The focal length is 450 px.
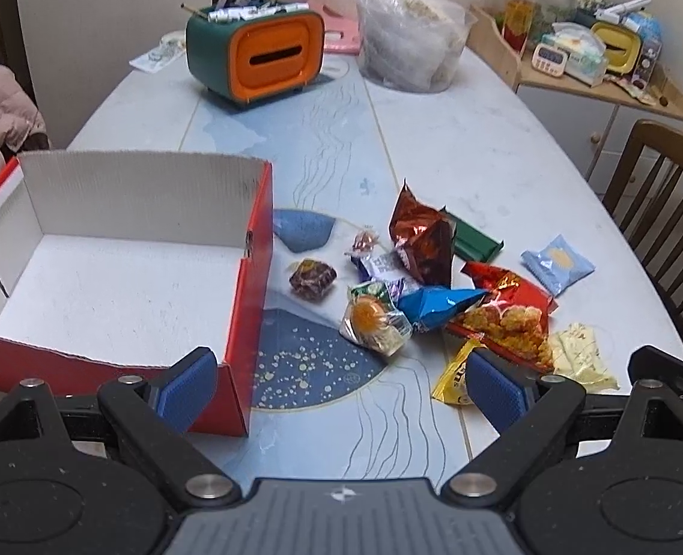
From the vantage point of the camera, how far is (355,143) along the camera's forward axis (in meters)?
0.61

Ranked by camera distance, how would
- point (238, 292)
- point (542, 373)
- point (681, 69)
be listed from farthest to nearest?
point (681, 69), point (542, 373), point (238, 292)

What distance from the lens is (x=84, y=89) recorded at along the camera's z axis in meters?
1.05

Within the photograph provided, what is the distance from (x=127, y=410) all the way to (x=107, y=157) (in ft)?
1.22

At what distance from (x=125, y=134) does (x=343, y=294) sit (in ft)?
1.39

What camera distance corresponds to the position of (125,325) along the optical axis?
0.37 meters

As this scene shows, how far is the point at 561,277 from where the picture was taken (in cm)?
44.0

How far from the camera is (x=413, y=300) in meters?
0.37

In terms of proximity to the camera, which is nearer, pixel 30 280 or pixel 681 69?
pixel 30 280

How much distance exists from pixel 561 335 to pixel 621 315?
0.13 m

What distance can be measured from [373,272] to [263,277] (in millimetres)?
104

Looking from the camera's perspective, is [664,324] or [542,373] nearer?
[542,373]

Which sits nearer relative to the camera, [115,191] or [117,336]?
[117,336]

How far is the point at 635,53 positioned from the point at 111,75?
1430 mm

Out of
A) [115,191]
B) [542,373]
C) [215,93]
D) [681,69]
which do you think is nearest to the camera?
[542,373]

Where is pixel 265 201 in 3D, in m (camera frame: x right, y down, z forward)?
(-0.064, -0.063, 0.367)

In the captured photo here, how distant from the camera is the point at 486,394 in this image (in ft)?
0.40

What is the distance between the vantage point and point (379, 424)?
1.100 ft

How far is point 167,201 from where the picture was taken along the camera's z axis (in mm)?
414

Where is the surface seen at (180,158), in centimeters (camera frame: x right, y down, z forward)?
(-14.7, -10.6, 38.1)

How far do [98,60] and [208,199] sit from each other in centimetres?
94.8

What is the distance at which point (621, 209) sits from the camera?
99.9 centimetres

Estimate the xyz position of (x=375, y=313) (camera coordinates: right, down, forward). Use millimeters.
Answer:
(28, 29, 366)
